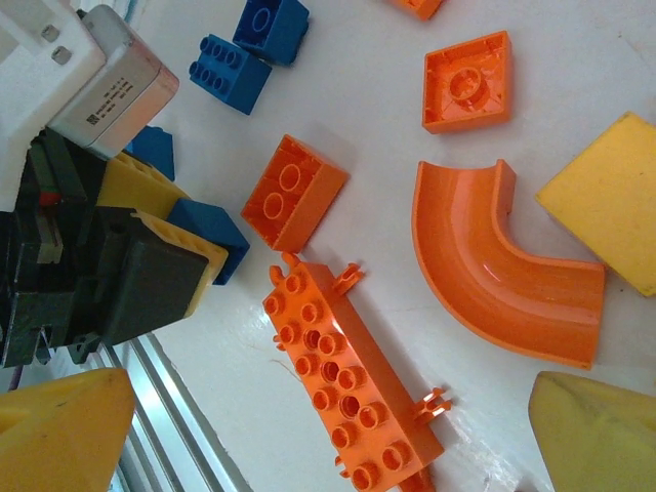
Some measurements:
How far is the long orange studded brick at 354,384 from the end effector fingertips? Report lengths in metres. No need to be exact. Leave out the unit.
0.07
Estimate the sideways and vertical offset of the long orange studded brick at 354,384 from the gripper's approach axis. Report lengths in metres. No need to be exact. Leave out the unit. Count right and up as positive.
0.01, -0.05
